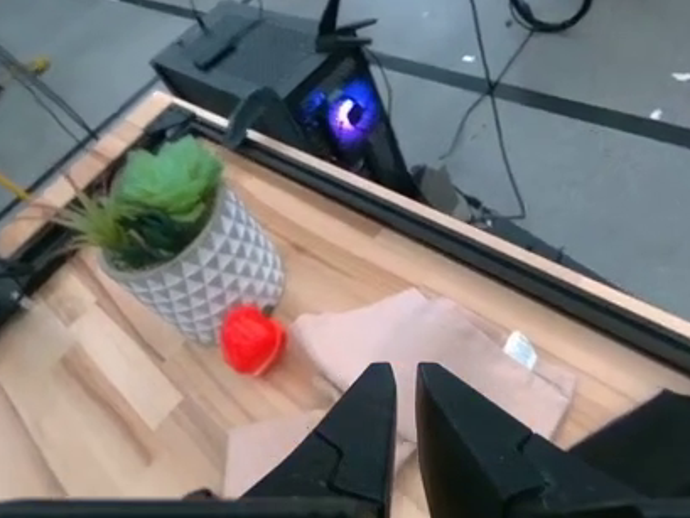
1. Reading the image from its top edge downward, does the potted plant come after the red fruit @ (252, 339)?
no
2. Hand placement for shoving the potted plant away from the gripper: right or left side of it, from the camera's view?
right
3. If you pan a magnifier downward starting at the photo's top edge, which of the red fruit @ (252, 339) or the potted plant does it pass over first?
the potted plant
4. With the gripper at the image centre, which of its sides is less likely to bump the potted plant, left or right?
right
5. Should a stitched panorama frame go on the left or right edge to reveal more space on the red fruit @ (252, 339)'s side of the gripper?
left
